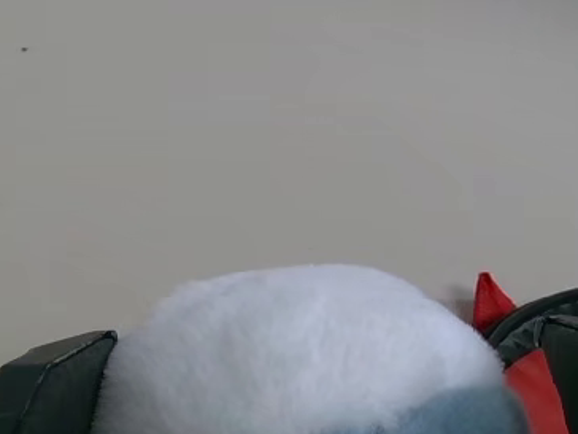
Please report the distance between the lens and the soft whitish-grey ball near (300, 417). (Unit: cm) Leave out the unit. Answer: 7.5
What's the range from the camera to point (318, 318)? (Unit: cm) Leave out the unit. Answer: 8.4
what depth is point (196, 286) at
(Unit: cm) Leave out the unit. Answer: 9.7
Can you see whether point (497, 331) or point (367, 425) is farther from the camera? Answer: point (497, 331)
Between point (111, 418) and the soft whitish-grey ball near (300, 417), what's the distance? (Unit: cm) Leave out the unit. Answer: 2.7
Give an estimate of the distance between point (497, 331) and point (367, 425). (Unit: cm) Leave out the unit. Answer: 9.0
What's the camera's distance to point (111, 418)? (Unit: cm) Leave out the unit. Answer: 8.3
